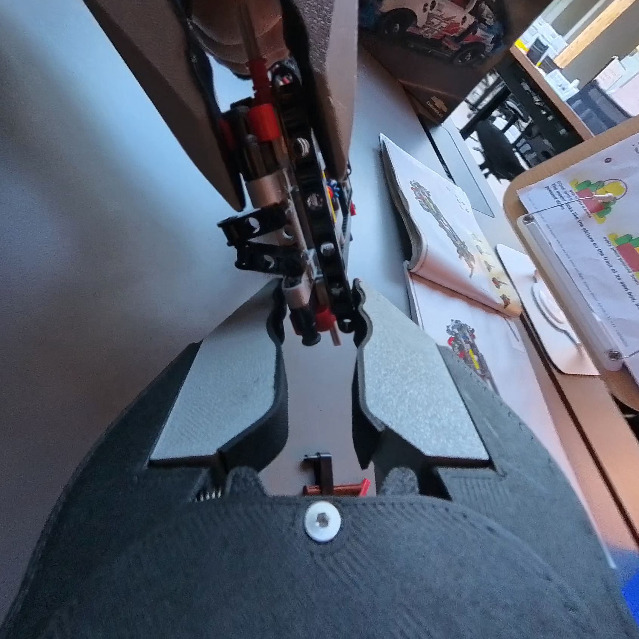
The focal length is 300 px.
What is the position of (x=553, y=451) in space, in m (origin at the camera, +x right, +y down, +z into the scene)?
(0.241, 0.134, 0.317)

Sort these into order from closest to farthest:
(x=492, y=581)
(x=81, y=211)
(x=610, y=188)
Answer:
1. (x=492, y=581)
2. (x=81, y=211)
3. (x=610, y=188)

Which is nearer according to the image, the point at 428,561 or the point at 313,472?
the point at 428,561

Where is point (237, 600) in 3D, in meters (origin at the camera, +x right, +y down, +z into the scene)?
(-0.011, 0.038, 0.043)

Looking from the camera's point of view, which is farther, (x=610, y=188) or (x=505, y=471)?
(x=610, y=188)

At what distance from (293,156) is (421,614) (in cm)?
10.2

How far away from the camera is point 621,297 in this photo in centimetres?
35.0

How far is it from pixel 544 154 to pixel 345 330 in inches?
100.85

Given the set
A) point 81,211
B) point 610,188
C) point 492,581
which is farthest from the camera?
point 610,188

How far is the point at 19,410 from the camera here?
0.13 metres

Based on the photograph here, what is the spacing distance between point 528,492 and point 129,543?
7.1cm

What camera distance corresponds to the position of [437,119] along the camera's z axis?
2.159 feet

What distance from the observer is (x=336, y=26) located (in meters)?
0.08

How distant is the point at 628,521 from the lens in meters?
0.35

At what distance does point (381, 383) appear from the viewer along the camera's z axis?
0.267 feet

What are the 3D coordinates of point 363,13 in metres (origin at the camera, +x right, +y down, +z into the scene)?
(0.086, -0.597, 0.574)

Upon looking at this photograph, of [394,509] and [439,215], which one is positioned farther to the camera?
[439,215]

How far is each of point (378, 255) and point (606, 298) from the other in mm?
281

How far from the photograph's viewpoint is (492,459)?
6.4cm

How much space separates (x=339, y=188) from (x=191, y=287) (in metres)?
0.11

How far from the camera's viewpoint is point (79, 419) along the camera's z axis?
138 millimetres

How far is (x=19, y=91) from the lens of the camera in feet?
0.62

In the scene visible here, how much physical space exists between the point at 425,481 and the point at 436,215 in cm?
40.6
